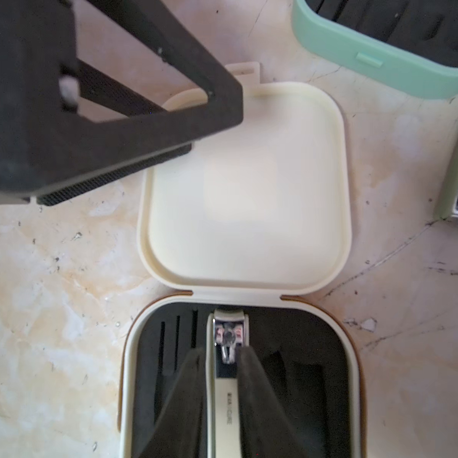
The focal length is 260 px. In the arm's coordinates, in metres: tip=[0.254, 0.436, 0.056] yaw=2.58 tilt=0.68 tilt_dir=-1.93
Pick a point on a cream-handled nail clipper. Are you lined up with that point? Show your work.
Cream-handled nail clipper: at (225, 396)
Spot straight below the gripper: (223, 356)
Error right in the picture ≈ 0.001 m
Error up in the picture ≈ -0.016 m
Picture right, in the arm's axes = (cos(yaw), sin(yaw)) = (cos(2.58), sin(2.58)) = (-0.846, 0.533)
Picture up, in the arm's axes = (-sin(yaw), cos(yaw)) = (-0.533, -0.846)
Move = error right · picture right + error up · picture up = 0.001 · (-0.846, 0.533) + (-0.016) · (-0.533, -0.846) = (0.008, 0.014) m
New position = tip + move = (0.254, 0.436) + (0.008, 0.014) = (0.262, 0.450) m
Length of the move = √(0.008² + 0.014²) = 0.016 m
Lined up (within 0.02 m)? 0.016 < 0.02, so yes
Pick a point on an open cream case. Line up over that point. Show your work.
Open cream case: at (126, 376)
Spot straight below the gripper: (223, 356)
Error right in the picture ≈ -0.049 m
Error up in the picture ≈ -0.013 m
Picture right, in the arm's axes = (cos(yaw), sin(yaw)) = (cos(2.58), sin(2.58)) = (-0.846, 0.533)
Picture up, in the arm's axes = (-sin(yaw), cos(yaw)) = (-0.533, -0.846)
Move = error right · picture right + error up · picture up = -0.049 · (-0.846, 0.533) + (-0.013) · (-0.533, -0.846) = (0.048, -0.015) m
New position = tip + move = (0.254, 0.436) + (0.048, -0.015) = (0.302, 0.421) m
Length of the move = √(0.048² + (-0.015)²) = 0.050 m
Lined up to begin with (within 0.02 m)? 0.050 ≥ 0.02, so no
